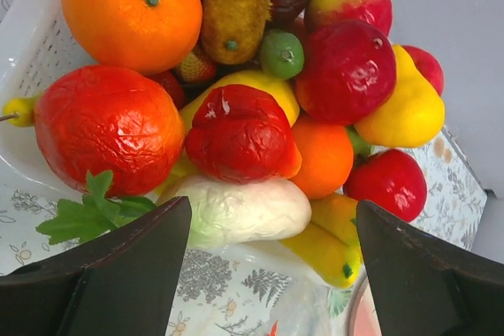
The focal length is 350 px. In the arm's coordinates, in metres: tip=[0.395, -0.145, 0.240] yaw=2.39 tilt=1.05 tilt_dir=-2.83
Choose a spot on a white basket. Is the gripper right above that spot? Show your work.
White basket: at (30, 56)
Spot straight below the gripper: (196, 194)
Gap right in the picture ≈ -0.077 m
Gap up in the picture ≈ 0.078 m
Picture right, in the arm's axes = (cos(yaw), sin(yaw)) = (cos(2.39), sin(2.39)) = (-0.731, 0.683)
Picture up, in the arm's axes = (-sin(yaw), cos(yaw)) = (-0.683, -0.731)
Move = gap right × picture right + gap up × picture up = -0.077 × (-0.731, 0.683) + 0.078 × (-0.683, -0.731) = (0.003, -0.110) m
Target = tip + move = (0.395, -0.145) + (0.003, -0.110) = (0.398, -0.255) m
Length of the move = √(0.003² + (-0.110)²) = 0.110 m
Lined up (within 0.02 m)? 0.110 ≥ 0.02, so no
